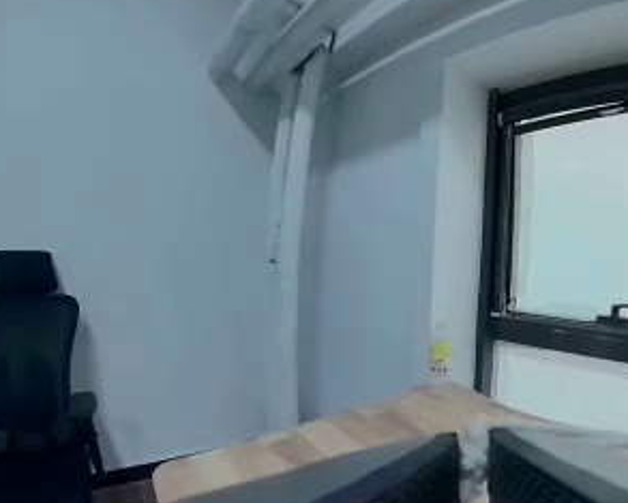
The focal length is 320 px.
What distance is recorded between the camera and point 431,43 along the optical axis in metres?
1.008

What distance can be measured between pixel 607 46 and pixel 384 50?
0.895 m

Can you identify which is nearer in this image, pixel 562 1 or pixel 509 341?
pixel 562 1

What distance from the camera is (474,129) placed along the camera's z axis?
1.002 m

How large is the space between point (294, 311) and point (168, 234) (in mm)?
712

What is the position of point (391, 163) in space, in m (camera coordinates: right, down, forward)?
(0.265, -0.325, 1.152)

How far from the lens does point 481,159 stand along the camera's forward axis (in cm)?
102.5

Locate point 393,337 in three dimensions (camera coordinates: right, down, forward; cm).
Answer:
(26.0, 30.0, 108.6)

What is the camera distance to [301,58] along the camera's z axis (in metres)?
1.375

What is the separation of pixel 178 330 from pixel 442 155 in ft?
4.628

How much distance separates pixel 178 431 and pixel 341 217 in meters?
1.327

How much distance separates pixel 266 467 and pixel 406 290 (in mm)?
673

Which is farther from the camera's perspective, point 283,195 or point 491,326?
point 283,195

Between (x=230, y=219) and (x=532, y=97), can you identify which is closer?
(x=532, y=97)

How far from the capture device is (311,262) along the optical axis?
1604mm

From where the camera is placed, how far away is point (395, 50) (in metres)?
1.200

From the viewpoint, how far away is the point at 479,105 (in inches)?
39.94

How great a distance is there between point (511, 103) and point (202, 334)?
5.611 ft

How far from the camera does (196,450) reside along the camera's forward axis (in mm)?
1623

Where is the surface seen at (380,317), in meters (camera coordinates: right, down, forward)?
(0.230, 0.242, 1.154)

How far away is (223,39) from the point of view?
1.415 meters

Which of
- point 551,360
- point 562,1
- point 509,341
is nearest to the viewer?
point 562,1

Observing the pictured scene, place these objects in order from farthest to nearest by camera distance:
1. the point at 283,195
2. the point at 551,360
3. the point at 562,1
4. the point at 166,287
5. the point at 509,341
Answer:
the point at 166,287 > the point at 283,195 > the point at 509,341 > the point at 551,360 > the point at 562,1
